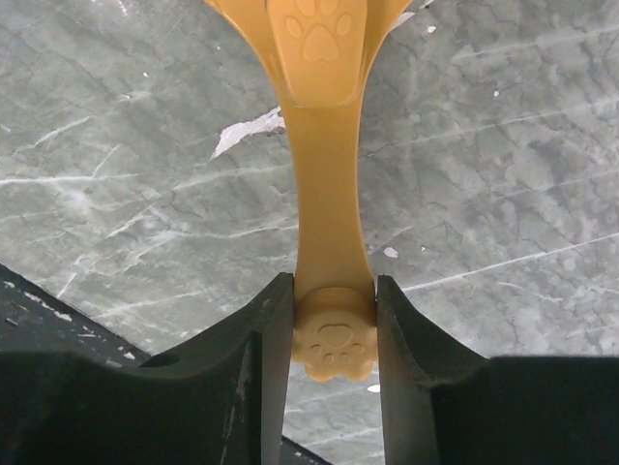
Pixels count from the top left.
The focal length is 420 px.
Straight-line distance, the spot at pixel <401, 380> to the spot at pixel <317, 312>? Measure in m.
0.068 m

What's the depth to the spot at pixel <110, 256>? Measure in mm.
188 mm

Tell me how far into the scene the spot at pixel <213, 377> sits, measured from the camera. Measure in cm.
6.6 cm

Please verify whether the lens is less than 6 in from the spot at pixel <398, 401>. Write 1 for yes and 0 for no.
1

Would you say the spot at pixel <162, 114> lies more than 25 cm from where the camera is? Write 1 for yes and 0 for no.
0

